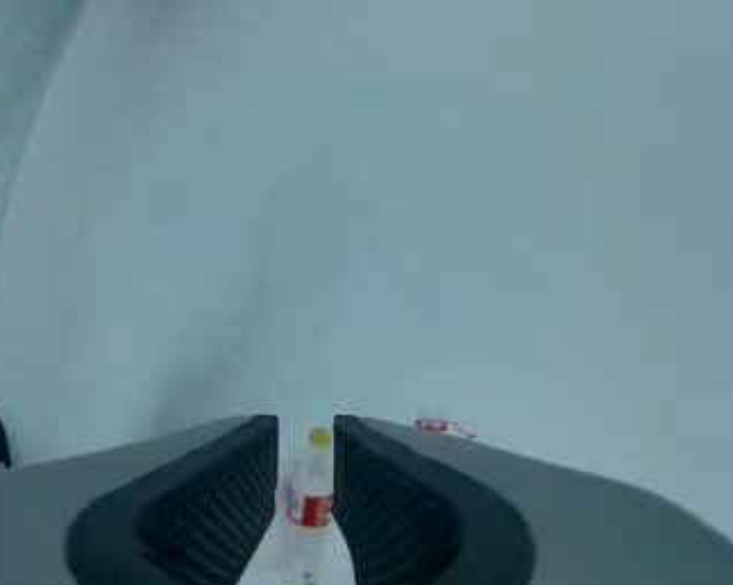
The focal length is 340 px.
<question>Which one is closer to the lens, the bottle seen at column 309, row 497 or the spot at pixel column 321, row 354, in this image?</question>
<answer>The bottle seen at column 309, row 497 is nearer.</answer>
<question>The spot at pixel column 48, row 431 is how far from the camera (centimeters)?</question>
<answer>Its depth is about 79.3 cm.</answer>
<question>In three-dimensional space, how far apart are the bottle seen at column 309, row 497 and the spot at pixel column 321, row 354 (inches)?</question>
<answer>About 8.5 in apart.</answer>
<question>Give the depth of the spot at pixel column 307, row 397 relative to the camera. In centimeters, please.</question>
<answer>54.9 cm, roughly.</answer>
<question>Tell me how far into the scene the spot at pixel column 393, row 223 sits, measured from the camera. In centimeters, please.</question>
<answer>The camera is 53.6 cm from the spot at pixel column 393, row 223.</answer>
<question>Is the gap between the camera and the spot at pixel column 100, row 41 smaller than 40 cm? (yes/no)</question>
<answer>no</answer>
